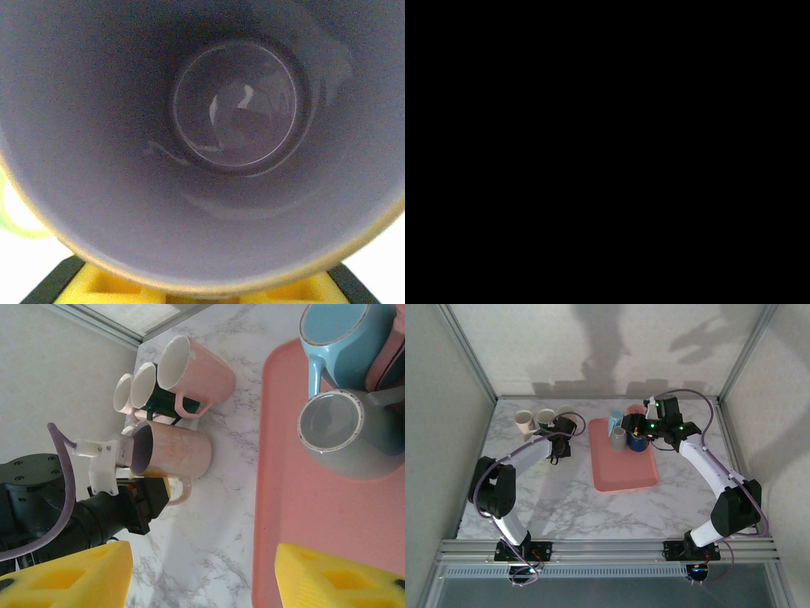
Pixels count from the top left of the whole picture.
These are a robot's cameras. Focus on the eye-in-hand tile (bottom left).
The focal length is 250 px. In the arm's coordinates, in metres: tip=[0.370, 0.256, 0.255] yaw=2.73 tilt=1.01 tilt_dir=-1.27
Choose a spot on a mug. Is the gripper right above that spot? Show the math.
Mug: at (174, 453)
Going straight down, the gripper lands at: (373, 537)
Error right in the picture ≈ -0.215 m
Error up in the picture ≈ 0.116 m
Picture right, in the arm's axes = (cos(yaw), sin(yaw)) = (cos(2.73), sin(2.73)) = (-0.916, 0.400)
Picture up, in the arm's axes = (-sin(yaw), cos(yaw)) = (-0.400, -0.916)
Move = error right × picture right + error up × picture up = -0.215 × (-0.916, 0.400) + 0.116 × (-0.400, -0.916) = (0.151, -0.192) m
Goal = tip + move = (0.370, 0.256) + (0.151, -0.192) = (0.521, 0.064) m
Length of the move = √(0.151² + (-0.192)²) = 0.244 m
Lined up (within 0.02 m)? 0.244 ≥ 0.02, so no
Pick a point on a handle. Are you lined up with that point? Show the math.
Handle: at (184, 486)
Going straight down, the gripper lands at: (373, 537)
Error right in the picture ≈ -0.262 m
Error up in the picture ≈ 0.078 m
Picture right, in the arm's axes = (cos(yaw), sin(yaw)) = (cos(2.73), sin(2.73)) = (-0.916, 0.400)
Picture up, in the arm's axes = (-sin(yaw), cos(yaw)) = (-0.400, -0.916)
Move = error right × picture right + error up × picture up = -0.262 × (-0.916, 0.400) + 0.078 × (-0.400, -0.916) = (0.209, -0.176) m
Goal = tip + move = (0.370, 0.256) + (0.209, -0.176) = (0.579, 0.080) m
Length of the move = √(0.209² + (-0.176)²) = 0.273 m
Lined up (within 0.02 m)? 0.273 ≥ 0.02, so no
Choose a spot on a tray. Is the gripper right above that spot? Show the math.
Tray: at (285, 512)
Going straight down, the gripper lands at: (373, 537)
Error right in the picture ≈ -0.095 m
Error up in the picture ≈ 0.028 m
Picture right, in the arm's axes = (cos(yaw), sin(yaw)) = (cos(2.73), sin(2.73)) = (-0.916, 0.400)
Picture up, in the arm's axes = (-sin(yaw), cos(yaw)) = (-0.400, -0.916)
Move = error right × picture right + error up × picture up = -0.095 × (-0.916, 0.400) + 0.028 × (-0.400, -0.916) = (0.076, -0.064) m
Goal = tip + move = (0.370, 0.256) + (0.076, -0.064) = (0.446, 0.192) m
Length of the move = √(0.076² + (-0.064)²) = 0.099 m
Lined up (within 0.02 m)? 0.099 ≥ 0.02, so no
